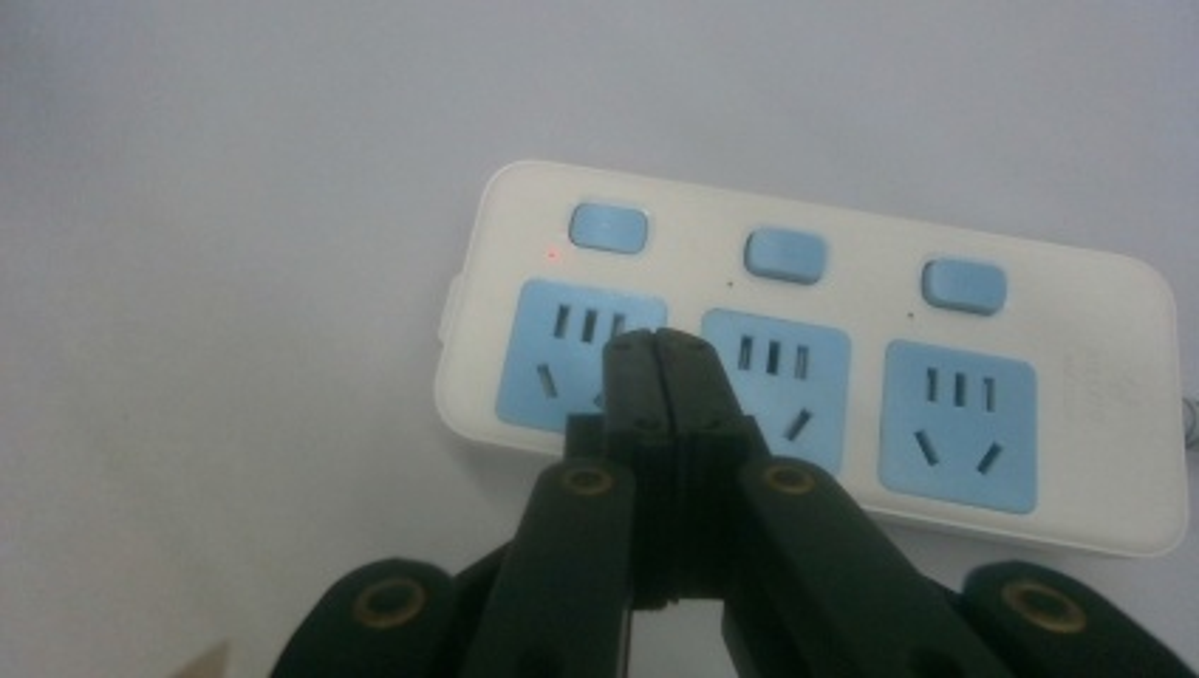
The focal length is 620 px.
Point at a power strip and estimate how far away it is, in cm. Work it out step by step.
Pixel: (951, 357)
Opposite edges: (451, 294), (1179, 417)
Size in pixels = sqrt((1179 - 451)**2 + (417 - 294)**2) = 738 px
Physical size ~ 16.7 cm
Depth = focal length * physical size / size in pixels = 620 * 16.7 / 738 = 14.0 cm
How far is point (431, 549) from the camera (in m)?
0.157
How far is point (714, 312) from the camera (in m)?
0.142
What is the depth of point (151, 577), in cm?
15.5
